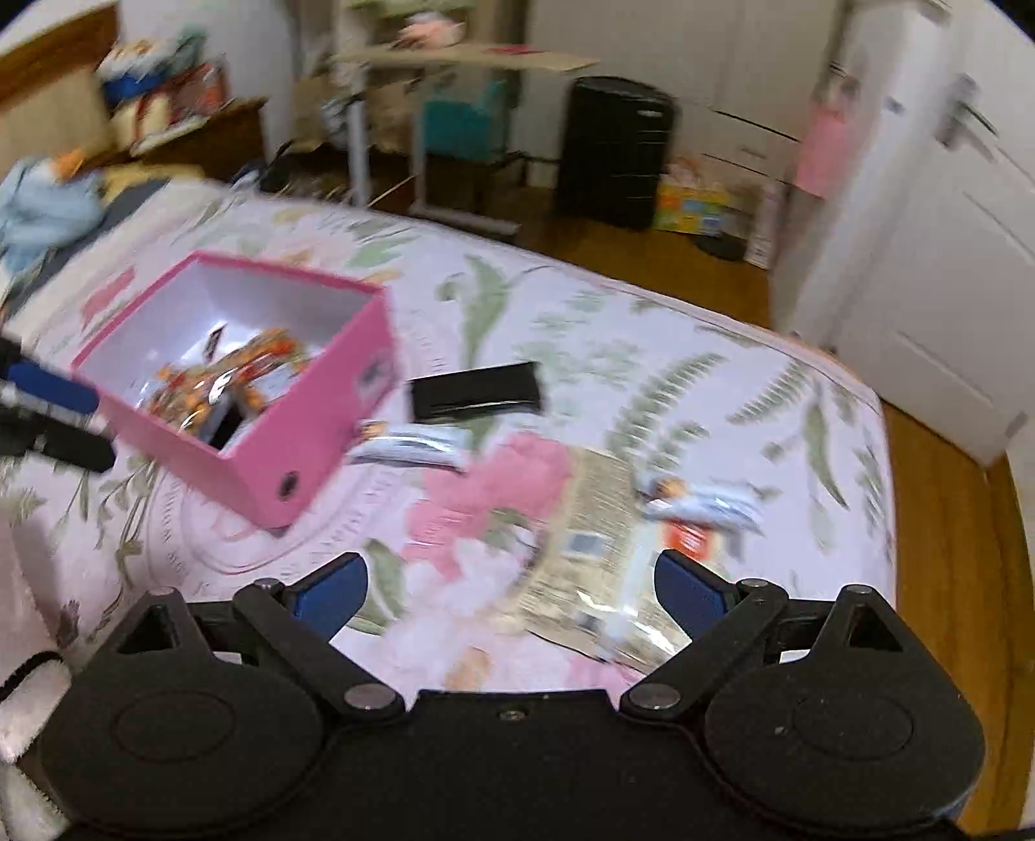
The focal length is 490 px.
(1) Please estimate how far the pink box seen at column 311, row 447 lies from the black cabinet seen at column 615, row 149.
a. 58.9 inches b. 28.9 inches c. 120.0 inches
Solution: a.
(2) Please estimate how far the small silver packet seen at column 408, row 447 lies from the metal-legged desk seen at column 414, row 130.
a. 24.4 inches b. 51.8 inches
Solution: b.
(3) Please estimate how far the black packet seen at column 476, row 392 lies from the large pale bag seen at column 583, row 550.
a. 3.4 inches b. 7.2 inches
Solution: b.
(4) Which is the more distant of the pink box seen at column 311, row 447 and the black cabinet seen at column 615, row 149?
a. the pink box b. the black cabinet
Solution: b.
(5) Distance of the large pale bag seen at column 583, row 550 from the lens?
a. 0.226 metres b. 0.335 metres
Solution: b.
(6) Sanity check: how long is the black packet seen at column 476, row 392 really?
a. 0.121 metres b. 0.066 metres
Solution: a.
